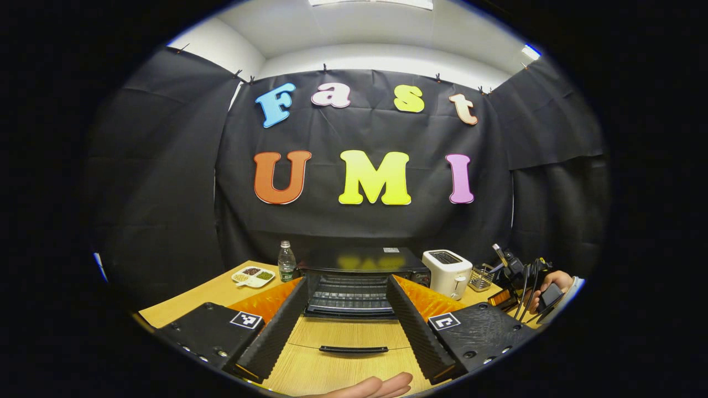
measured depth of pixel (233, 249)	74.5cm.
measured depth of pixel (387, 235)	76.1cm.
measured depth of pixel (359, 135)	80.6cm.
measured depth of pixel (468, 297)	40.6cm.
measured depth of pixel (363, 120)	80.7cm.
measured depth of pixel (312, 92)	80.3cm.
